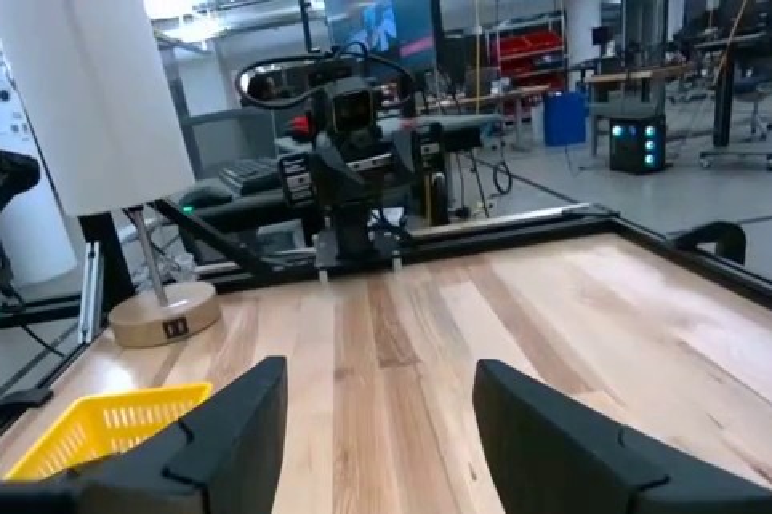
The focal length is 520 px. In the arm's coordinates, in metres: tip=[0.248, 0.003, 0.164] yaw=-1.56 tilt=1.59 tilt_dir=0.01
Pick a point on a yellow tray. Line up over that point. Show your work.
Yellow tray: pixel (106, 423)
Going straight down, the gripper lands: below the image
Gap right in the image ≈ -0.214 m
Gap up in the image ≈ 0.252 m
Image right, in the arm's axes = (cos(yaw), sin(yaw)) = (cos(-1.56), sin(-1.56)) = (0.011, -1.000)
Image up, in the arm's axes = (-sin(yaw), cos(yaw)) = (1.000, 0.011)
Move = gap right · image right + gap up · image up = -0.214 · (0.011, -1.000) + 0.252 · (1.000, 0.011) = (0.250, 0.217) m
Target = tip + move = (0.248, 0.003) + (0.250, 0.217) = (0.498, 0.220) m
Length of the move = √(0.250² + 0.217²) = 0.331 m
Lined up already (within 0.02 m)? 0.331 ≥ 0.02, so no
